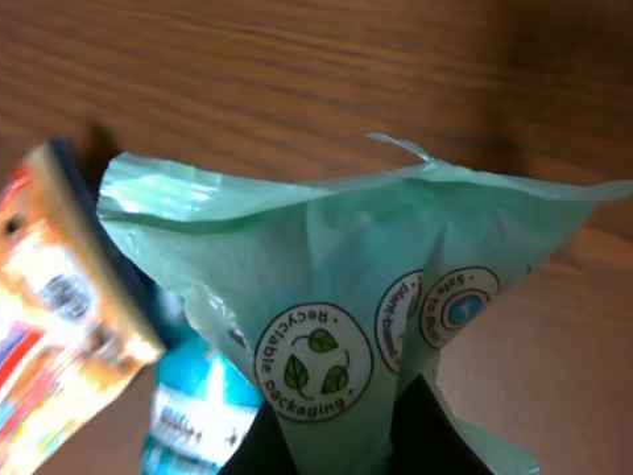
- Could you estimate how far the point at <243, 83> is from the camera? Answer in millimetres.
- about 237 millimetres
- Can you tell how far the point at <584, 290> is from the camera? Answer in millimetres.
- about 197 millimetres
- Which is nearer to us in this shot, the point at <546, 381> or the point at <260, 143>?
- the point at <546, 381>
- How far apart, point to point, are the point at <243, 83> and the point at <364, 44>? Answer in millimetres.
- about 69 millimetres
